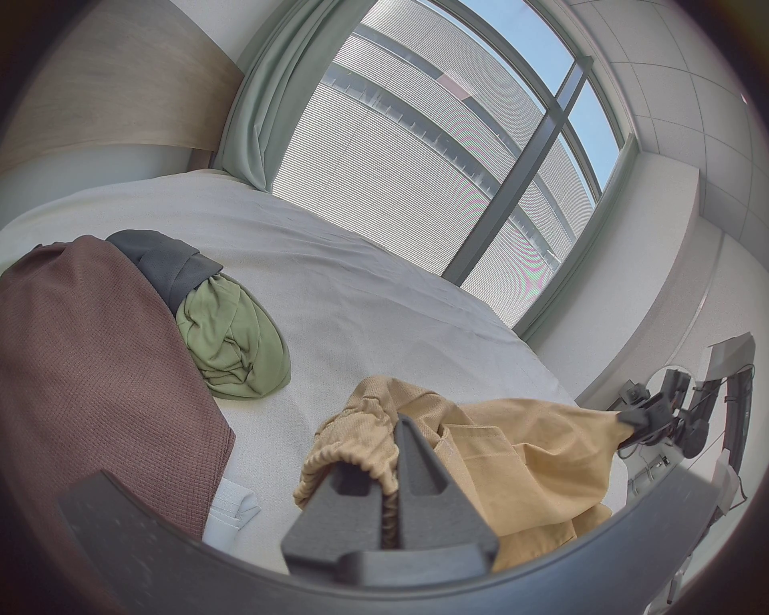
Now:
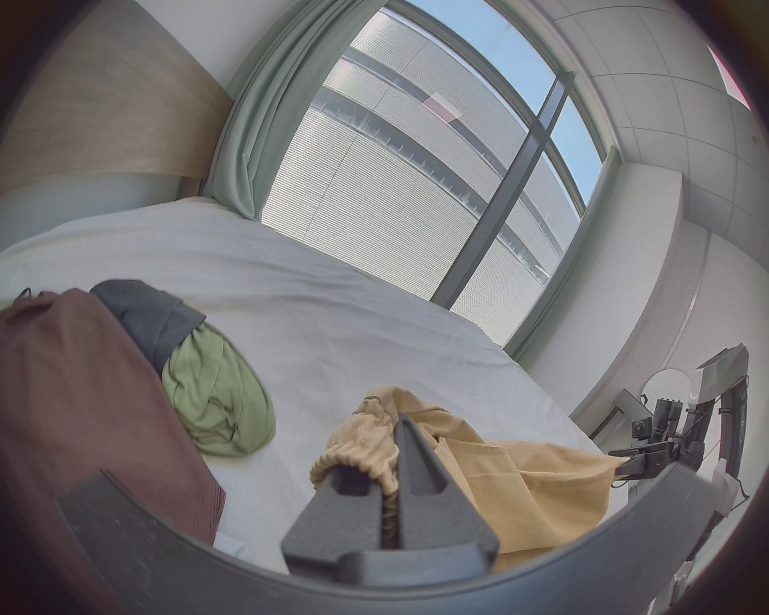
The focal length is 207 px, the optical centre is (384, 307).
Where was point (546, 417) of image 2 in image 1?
[552, 396]
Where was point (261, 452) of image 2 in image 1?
[276, 396]
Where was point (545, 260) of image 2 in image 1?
[557, 245]
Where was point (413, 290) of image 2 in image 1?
[424, 266]
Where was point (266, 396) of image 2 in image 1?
[282, 339]
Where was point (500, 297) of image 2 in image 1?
[509, 279]
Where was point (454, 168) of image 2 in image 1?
[467, 145]
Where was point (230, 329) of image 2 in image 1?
[245, 282]
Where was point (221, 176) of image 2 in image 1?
[232, 148]
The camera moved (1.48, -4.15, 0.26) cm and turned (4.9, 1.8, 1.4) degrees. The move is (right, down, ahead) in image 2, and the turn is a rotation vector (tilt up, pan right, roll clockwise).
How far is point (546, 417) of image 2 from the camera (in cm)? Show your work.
Same point in image 1: (552, 396)
Lens distortion: too large to triangulate
Depth ≈ 60.0 cm
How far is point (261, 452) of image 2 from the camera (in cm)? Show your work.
Same point in image 1: (276, 396)
Lens distortion: too large to triangulate
Depth ≈ 15.7 cm
